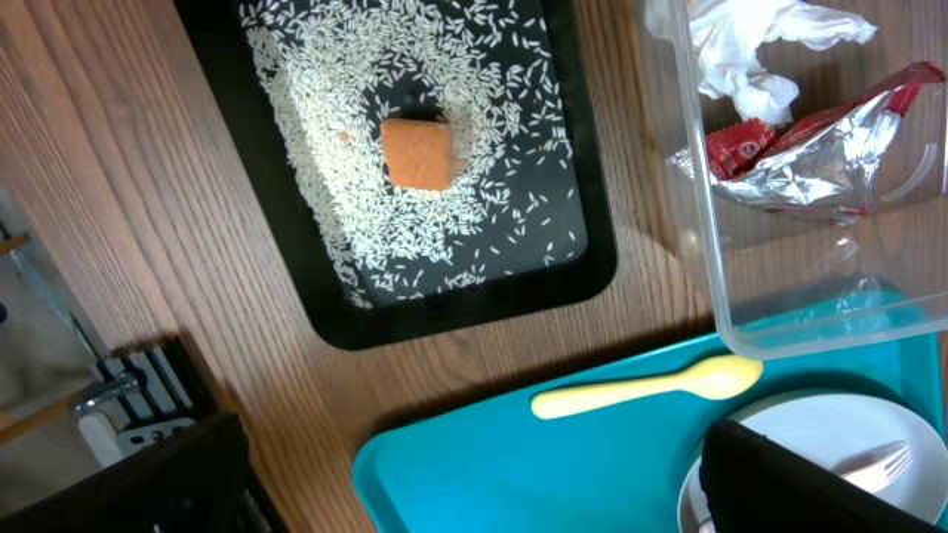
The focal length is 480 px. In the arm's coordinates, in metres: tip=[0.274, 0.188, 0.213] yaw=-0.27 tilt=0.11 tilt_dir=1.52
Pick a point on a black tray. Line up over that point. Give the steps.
Black tray: at (353, 327)
Going straight down, the gripper lands at: (483, 203)
Offset right in the picture ≈ -0.083 m
Offset up in the picture ≈ -0.081 m
Picture right, in the arm's axes = (cos(yaw), sin(yaw)) = (cos(-0.27), sin(-0.27)) = (0.964, -0.267)
Picture up, in the arm's axes = (-sin(yaw), cos(yaw)) = (0.267, 0.964)
Move = offset right × picture right + offset up × picture up = -0.083 × (0.964, -0.267) + (-0.081) × (0.267, 0.964) = (-0.102, -0.056) m
New position = tip + move = (0.274, 0.188) + (-0.102, -0.056) = (0.172, 0.132) m
Distance to move = √((-0.102)² + (-0.056)²) = 0.116 m
Lined up already (within 0.02 m)? 0.116 ≥ 0.02, so no
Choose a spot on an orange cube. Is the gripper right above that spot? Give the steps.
Orange cube: at (416, 141)
Going straight down, the gripper lands at: (483, 203)
Offset right in the picture ≈ -0.037 m
Offset up in the picture ≈ 0.039 m
Picture right, in the arm's axes = (cos(yaw), sin(yaw)) = (cos(-0.27), sin(-0.27)) = (0.964, -0.267)
Picture up, in the arm's axes = (-sin(yaw), cos(yaw)) = (0.267, 0.964)
Move = offset right × picture right + offset up × picture up = -0.037 × (0.964, -0.267) + 0.039 × (0.267, 0.964) = (-0.025, 0.047) m
New position = tip + move = (0.274, 0.188) + (-0.025, 0.047) = (0.249, 0.235) m
Distance to move = √((-0.025)² + 0.047²) = 0.053 m
Lined up (within 0.02 m)? 0.053 ≥ 0.02, so no
